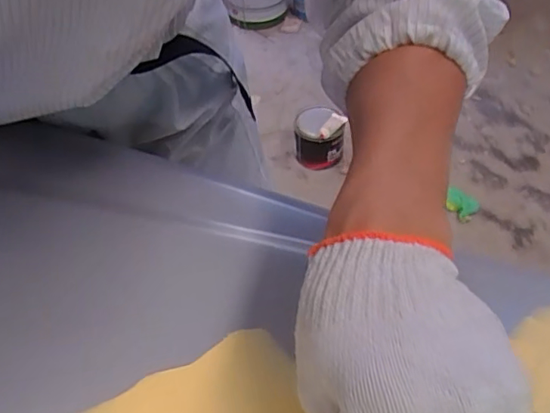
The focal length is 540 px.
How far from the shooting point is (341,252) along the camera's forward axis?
0.236m

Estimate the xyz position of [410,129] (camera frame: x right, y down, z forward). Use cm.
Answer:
(7.0, -4.0, 27.7)

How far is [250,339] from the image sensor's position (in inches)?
13.02

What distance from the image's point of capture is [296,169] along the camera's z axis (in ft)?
5.591

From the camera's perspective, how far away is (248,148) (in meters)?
0.732

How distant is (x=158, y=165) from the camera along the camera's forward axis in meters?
0.511

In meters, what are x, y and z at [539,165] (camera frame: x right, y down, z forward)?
(0.788, -0.123, 1.598)

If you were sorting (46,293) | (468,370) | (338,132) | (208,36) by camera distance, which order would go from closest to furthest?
(468,370), (46,293), (208,36), (338,132)

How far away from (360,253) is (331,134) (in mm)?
1357

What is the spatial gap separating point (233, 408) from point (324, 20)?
0.264 m

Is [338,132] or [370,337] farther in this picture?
[338,132]

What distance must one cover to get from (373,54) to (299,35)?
200.2 centimetres

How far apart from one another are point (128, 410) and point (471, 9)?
0.300m

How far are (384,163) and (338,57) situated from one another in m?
0.099

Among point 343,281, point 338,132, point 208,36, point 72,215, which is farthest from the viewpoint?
point 338,132

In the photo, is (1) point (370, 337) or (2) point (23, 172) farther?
(2) point (23, 172)

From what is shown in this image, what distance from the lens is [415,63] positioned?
300mm

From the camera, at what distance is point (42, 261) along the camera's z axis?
16.23 inches

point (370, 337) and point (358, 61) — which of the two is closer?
point (370, 337)

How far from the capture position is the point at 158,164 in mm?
512

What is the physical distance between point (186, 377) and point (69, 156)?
304 millimetres

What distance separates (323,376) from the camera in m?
0.207

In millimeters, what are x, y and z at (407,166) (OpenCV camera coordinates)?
(66, -20, 269)
